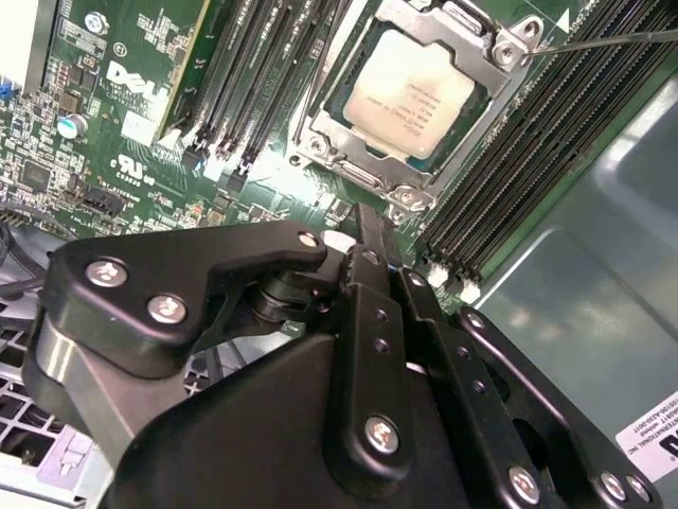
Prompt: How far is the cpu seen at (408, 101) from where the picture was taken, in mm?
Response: about 171 millimetres

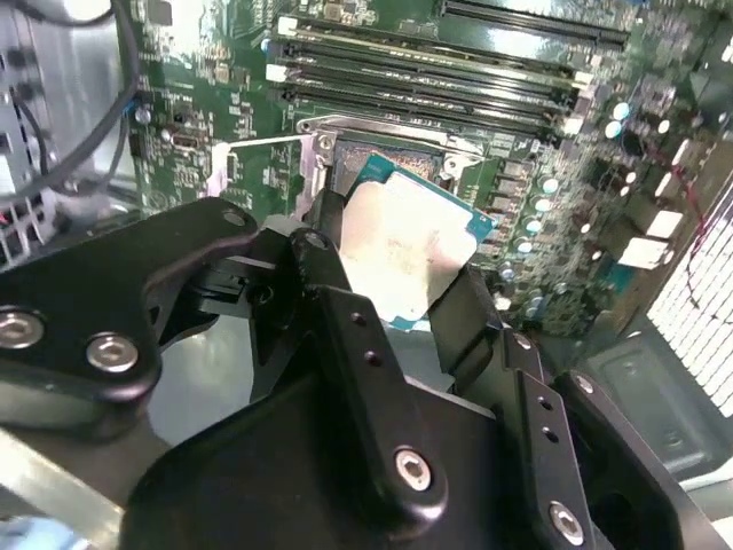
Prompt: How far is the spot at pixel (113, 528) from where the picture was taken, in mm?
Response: about 54 millimetres

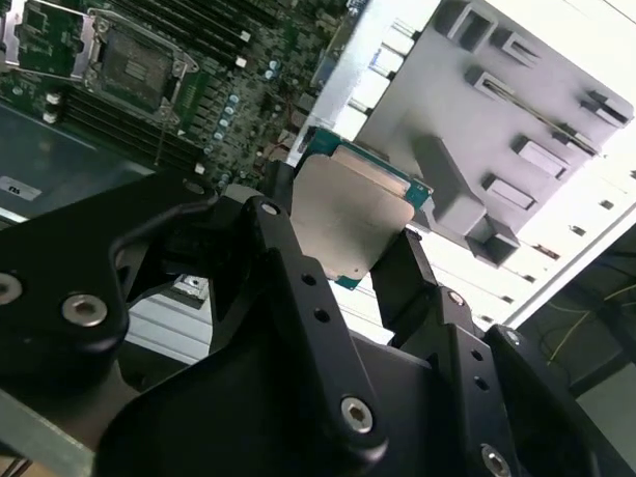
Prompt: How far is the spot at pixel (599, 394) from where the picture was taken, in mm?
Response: about 1817 millimetres

